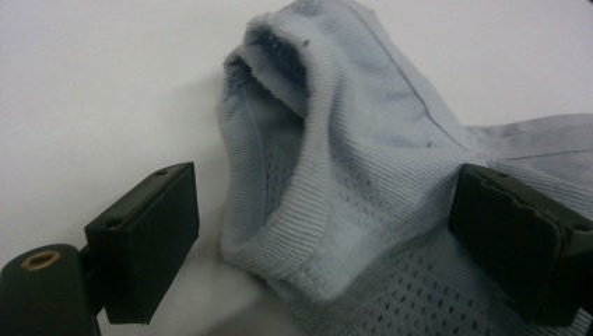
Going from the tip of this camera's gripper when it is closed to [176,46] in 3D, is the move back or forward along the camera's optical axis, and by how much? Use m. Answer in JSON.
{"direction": "forward", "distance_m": 0.027}

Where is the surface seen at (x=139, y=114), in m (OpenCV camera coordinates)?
(-0.061, -0.021, 0.119)

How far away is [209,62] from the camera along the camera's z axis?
0.459 feet

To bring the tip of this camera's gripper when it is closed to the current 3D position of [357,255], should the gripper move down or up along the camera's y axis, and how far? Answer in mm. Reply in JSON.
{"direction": "down", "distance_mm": 19}

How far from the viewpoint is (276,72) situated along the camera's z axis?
101 millimetres

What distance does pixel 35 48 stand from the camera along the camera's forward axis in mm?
121

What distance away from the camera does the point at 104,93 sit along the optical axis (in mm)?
119

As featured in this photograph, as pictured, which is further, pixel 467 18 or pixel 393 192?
pixel 467 18

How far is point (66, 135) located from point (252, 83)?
0.227 ft

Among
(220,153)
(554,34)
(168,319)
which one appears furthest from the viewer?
(554,34)

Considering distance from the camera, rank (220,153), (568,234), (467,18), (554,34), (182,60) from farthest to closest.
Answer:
(554,34)
(467,18)
(182,60)
(220,153)
(568,234)

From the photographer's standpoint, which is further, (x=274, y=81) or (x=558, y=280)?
(x=274, y=81)

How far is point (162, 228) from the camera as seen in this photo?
72 millimetres

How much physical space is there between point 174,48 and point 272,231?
0.107 meters

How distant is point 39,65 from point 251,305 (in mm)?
123

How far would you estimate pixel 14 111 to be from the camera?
0.107 m

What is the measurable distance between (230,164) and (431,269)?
0.072m

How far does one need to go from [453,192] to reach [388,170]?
0.97 inches

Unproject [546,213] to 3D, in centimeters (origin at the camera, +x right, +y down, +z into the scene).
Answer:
(5.5, 1.0, 6.6)

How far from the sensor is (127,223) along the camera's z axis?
0.061m

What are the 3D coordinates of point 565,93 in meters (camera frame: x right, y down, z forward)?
(0.180, -0.050, 0.201)

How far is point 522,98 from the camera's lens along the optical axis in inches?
7.34

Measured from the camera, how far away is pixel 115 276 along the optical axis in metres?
0.062

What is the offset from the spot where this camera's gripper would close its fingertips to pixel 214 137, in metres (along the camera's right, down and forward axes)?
(-0.042, -0.018, 0.005)

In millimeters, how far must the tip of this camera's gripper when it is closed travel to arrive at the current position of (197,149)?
51

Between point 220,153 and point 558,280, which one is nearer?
point 558,280

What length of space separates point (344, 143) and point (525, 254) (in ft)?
0.168
